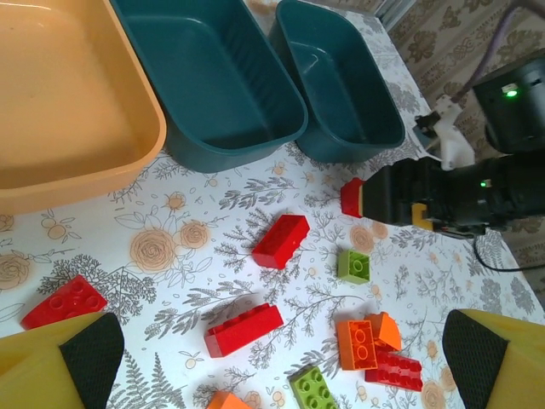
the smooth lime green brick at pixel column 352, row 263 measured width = 39 mm
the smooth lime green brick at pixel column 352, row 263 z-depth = 381 mm
